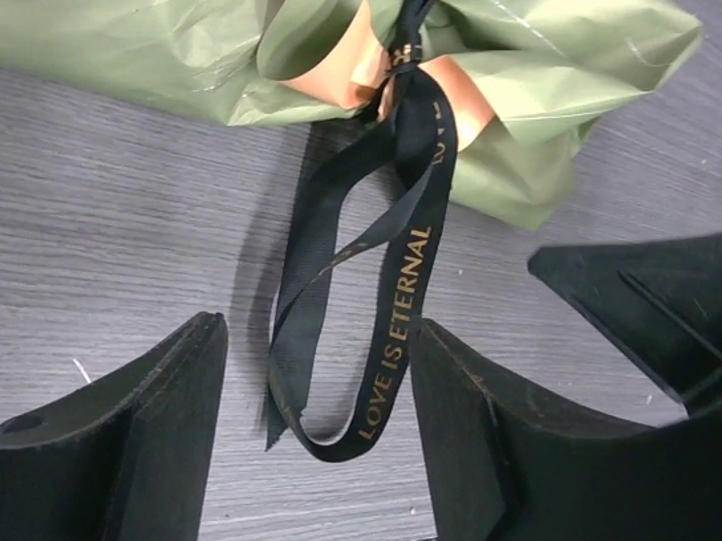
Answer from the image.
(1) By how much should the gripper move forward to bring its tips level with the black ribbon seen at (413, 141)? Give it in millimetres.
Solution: Around 82 mm.
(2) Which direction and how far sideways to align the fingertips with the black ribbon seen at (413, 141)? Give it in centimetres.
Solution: 3.7 cm right.
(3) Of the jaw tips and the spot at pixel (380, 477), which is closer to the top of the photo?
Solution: The jaw tips.
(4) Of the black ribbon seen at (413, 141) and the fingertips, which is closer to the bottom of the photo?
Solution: The fingertips.
